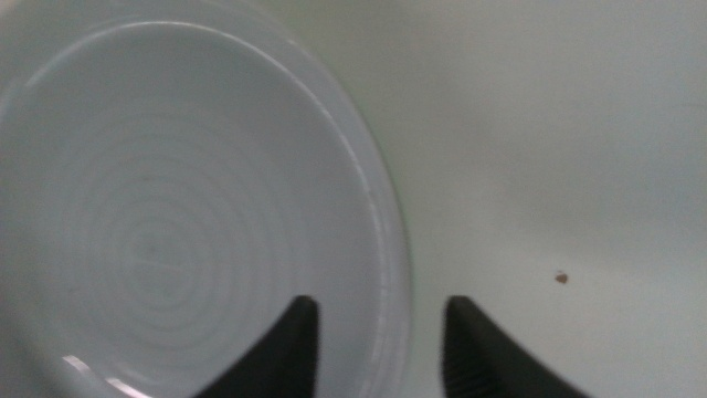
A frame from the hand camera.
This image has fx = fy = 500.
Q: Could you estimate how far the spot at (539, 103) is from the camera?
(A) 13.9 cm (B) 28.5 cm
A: (A)
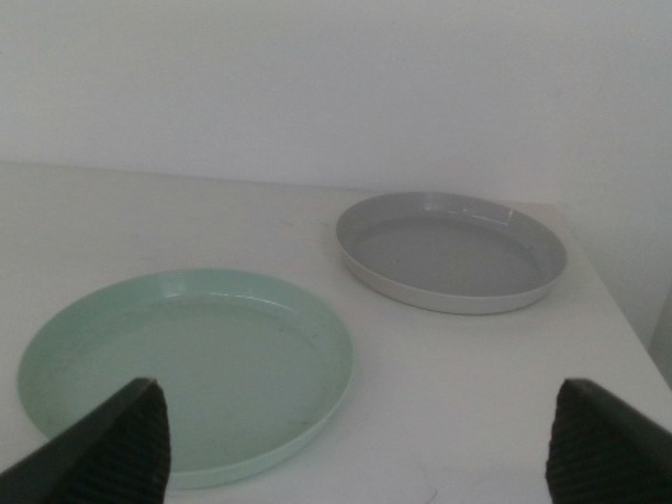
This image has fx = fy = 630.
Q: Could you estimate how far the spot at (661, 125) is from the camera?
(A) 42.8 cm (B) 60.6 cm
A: (B)
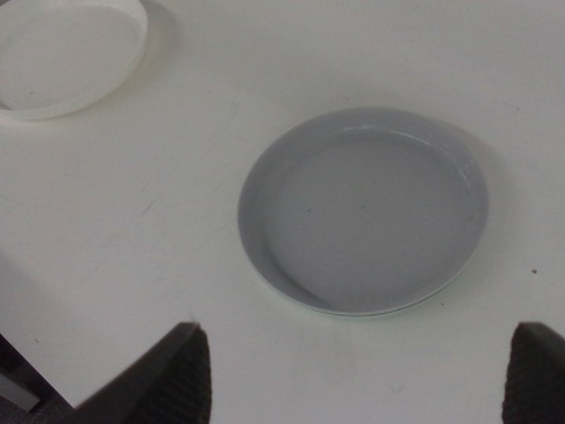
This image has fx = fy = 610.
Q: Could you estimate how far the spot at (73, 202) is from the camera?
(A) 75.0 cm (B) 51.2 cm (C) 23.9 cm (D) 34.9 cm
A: (B)
